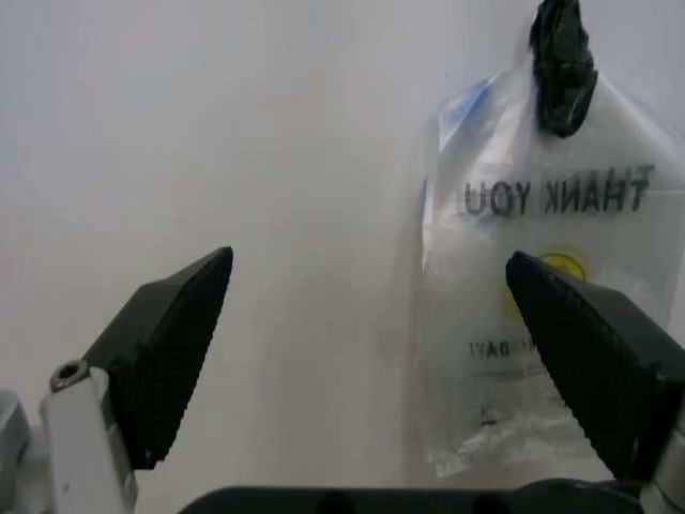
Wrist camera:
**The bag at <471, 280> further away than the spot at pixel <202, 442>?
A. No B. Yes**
A.

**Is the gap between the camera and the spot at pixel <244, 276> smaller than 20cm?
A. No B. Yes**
A.

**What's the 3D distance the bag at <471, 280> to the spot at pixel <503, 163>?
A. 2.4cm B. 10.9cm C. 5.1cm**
B.

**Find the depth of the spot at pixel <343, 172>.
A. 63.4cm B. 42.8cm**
B.

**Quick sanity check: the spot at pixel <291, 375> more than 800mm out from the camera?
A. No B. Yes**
A.

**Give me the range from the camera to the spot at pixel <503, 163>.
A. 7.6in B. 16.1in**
B.

